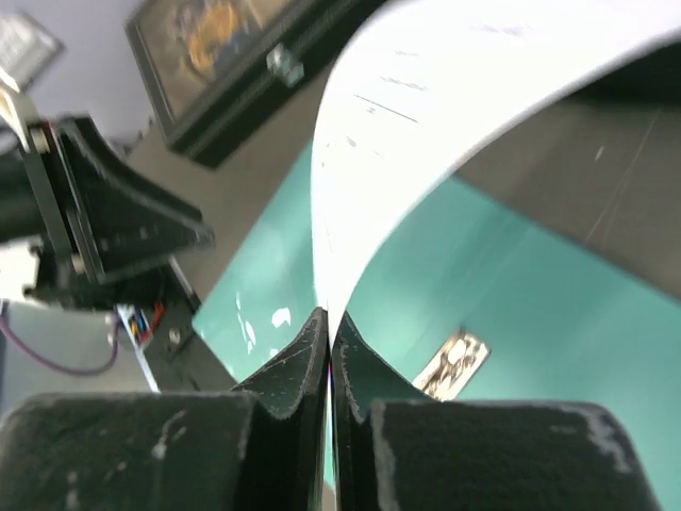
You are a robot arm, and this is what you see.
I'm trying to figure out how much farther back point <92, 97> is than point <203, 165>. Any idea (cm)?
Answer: 10.7
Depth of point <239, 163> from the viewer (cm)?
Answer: 54.1
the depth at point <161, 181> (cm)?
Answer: 61.3
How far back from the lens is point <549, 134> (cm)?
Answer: 35.7
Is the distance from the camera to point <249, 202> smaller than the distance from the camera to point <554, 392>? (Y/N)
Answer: N
